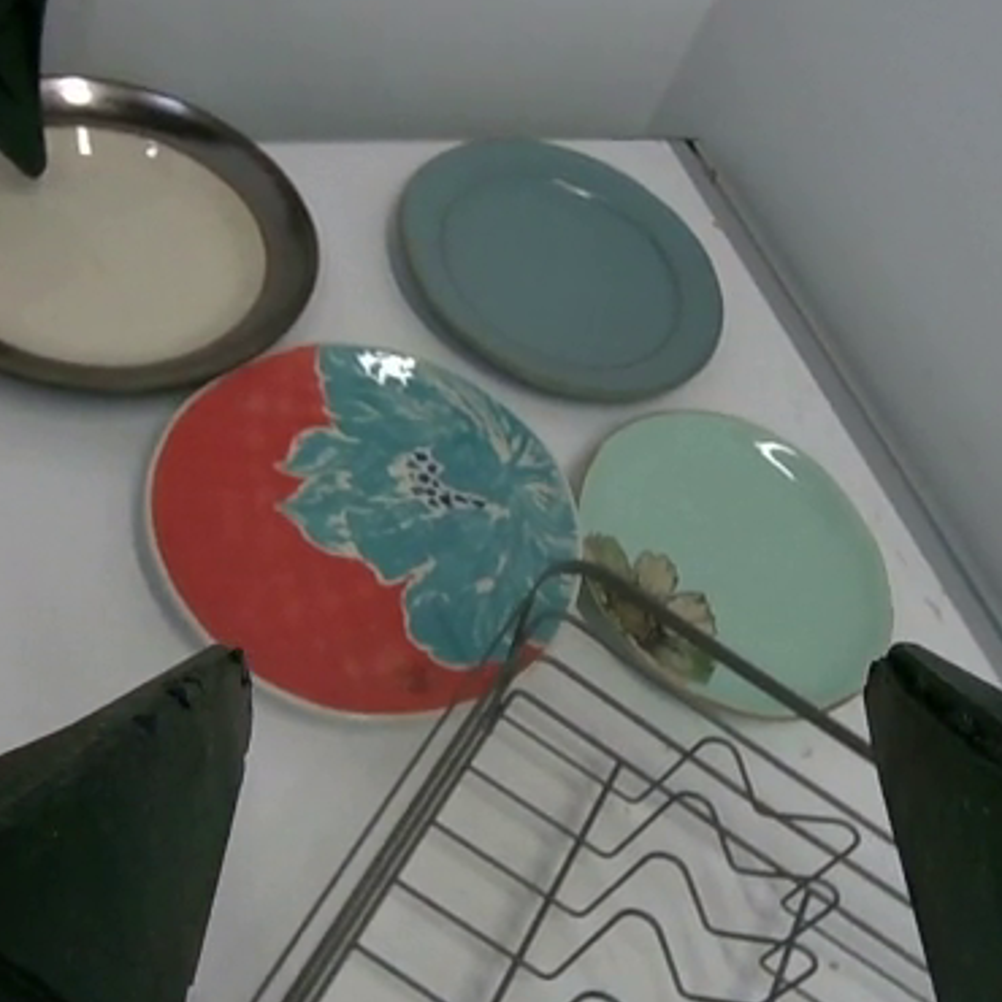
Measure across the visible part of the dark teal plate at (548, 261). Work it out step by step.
Real size ≈ 21.6 cm
Opposite edges: (404, 193), (714, 348)
Size in pixels = √((714 - 404)² + (348 - 193)²) = 347 px
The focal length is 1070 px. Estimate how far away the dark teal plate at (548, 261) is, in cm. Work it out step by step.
Distance = focal length · real size / size in pixels = 1070 · 21.6 / 347 = 66.6 cm
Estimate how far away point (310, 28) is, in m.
0.751
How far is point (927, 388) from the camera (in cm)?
74.1
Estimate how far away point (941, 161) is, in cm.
70.4
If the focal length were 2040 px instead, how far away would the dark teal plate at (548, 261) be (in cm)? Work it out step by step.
Distance = focal length · real size / size in pixels = 2040 · 21.6 / 347 = 127.0 cm
